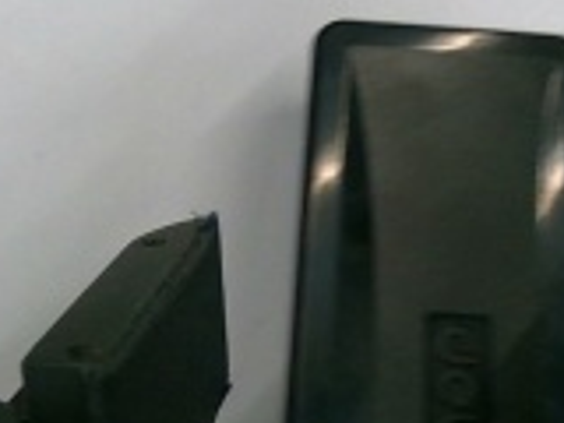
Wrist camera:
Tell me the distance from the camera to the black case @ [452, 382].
11.1 centimetres

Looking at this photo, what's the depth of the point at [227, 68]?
17.2 centimetres

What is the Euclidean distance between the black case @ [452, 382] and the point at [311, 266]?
2.8 centimetres

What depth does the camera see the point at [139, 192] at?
16.2 centimetres

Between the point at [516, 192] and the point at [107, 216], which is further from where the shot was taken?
the point at [107, 216]

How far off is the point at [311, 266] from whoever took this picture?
11.9 centimetres

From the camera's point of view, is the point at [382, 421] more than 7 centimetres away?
yes

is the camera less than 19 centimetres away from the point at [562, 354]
yes

